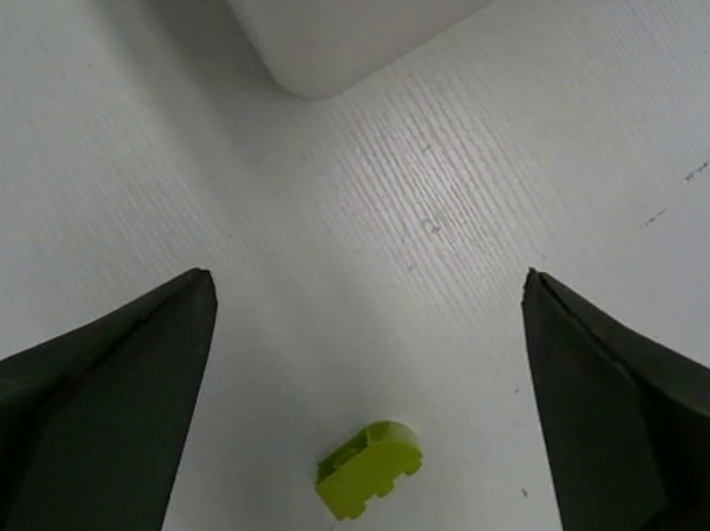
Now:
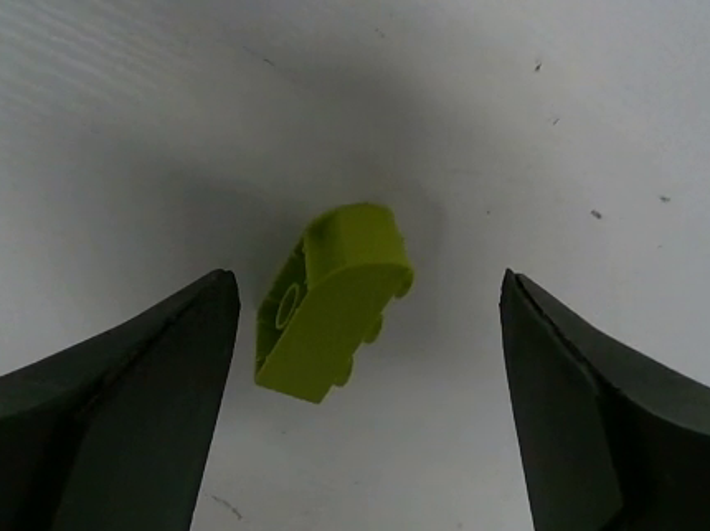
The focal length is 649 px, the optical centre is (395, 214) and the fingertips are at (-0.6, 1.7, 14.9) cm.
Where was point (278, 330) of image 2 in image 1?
[334, 469]
